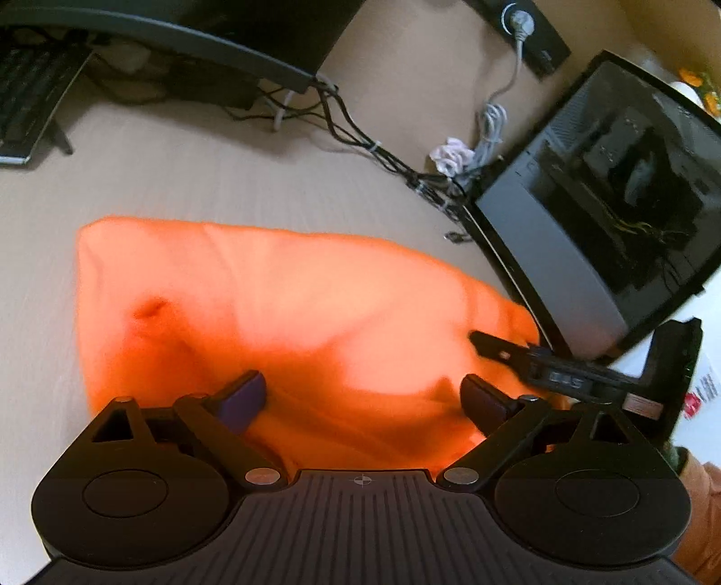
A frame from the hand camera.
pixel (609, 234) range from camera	0.343m
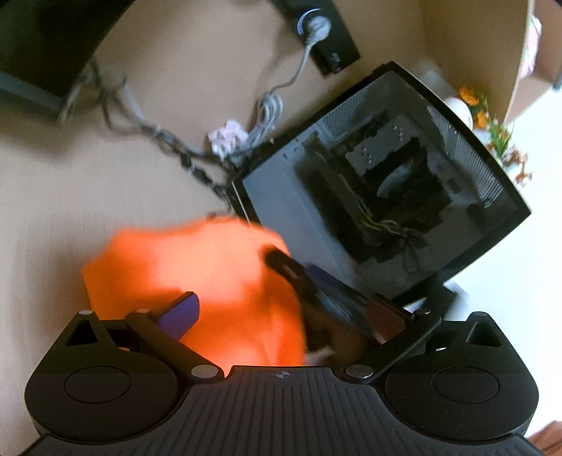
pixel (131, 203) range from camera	0.271m
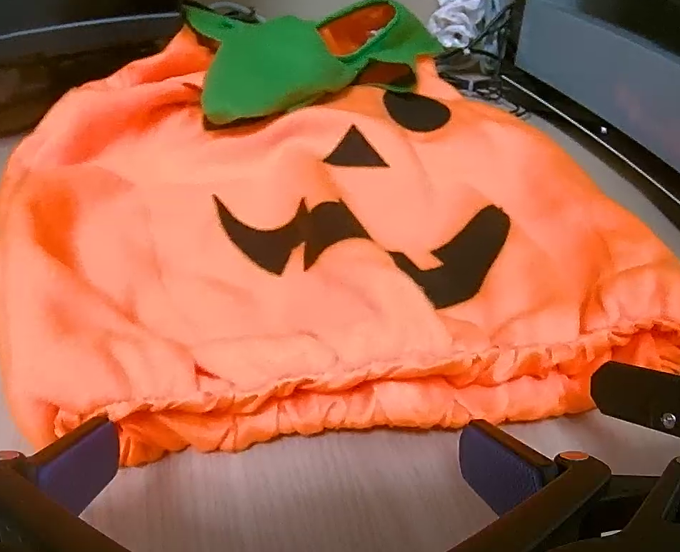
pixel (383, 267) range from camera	0.184m
